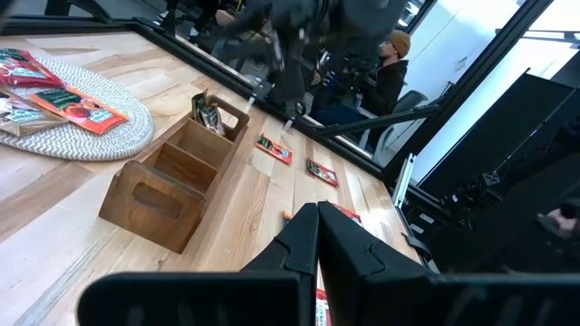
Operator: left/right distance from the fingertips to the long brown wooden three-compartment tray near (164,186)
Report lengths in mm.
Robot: left by 113 millimeters
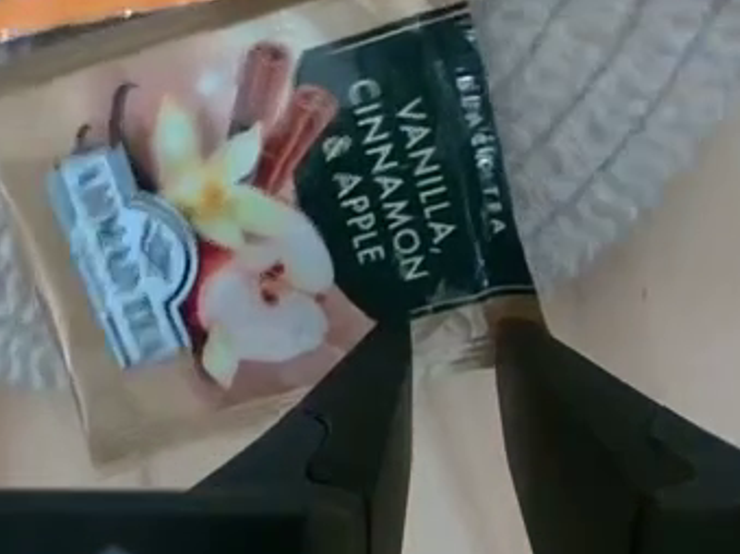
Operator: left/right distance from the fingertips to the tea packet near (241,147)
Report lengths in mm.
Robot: left by 32 millimeters
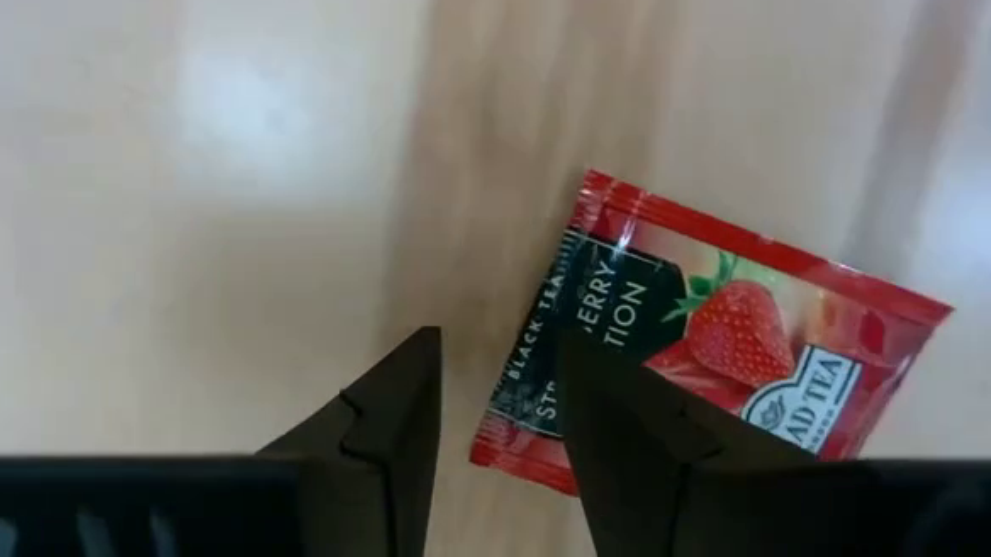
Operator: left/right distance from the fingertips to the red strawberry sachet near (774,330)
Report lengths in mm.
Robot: right by 55 millimeters
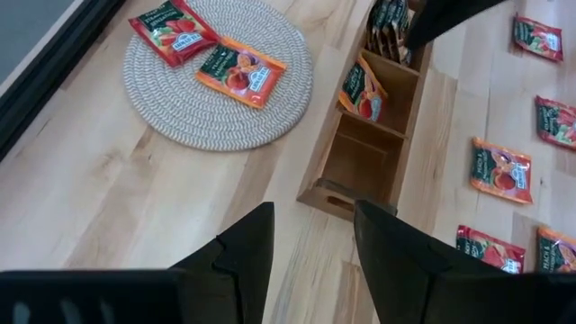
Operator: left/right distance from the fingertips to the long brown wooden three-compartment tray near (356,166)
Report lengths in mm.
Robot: right by 58 millimeters
